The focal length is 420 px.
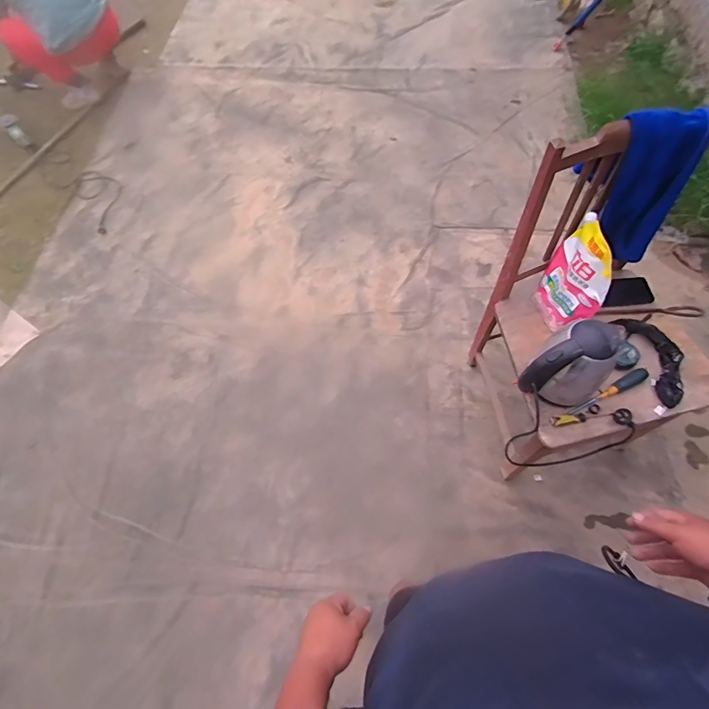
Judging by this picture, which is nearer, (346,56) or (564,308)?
(564,308)

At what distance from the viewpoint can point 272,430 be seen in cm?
147.6

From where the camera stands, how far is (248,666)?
1.13 meters

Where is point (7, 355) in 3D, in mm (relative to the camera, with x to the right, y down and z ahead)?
(-1324, 5, 1585)

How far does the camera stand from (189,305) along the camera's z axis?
1694 mm

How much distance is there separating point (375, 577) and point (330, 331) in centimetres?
86.1

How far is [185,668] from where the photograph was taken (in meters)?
1.14

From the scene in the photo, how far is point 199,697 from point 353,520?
60.2cm

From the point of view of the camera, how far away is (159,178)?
2.00 m

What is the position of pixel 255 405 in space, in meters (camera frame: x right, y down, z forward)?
(-0.359, 0.184, 1.506)

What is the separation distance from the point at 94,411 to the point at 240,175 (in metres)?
1.26

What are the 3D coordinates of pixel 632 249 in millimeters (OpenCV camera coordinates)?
(673, -253, 1005)

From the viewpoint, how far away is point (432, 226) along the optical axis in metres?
1.78

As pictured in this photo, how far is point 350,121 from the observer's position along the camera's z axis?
2147 millimetres

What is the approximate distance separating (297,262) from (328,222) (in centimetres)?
22.2

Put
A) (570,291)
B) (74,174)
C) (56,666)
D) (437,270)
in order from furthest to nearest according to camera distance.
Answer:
(74,174) > (437,270) > (56,666) > (570,291)

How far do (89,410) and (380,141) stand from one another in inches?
68.32

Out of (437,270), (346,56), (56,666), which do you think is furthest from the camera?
(346,56)

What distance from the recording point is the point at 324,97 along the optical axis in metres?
2.27

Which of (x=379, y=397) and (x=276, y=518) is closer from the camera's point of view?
(x=276, y=518)

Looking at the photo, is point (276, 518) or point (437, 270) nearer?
point (276, 518)

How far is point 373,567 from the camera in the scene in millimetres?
1247

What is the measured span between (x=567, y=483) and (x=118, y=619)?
1407 millimetres
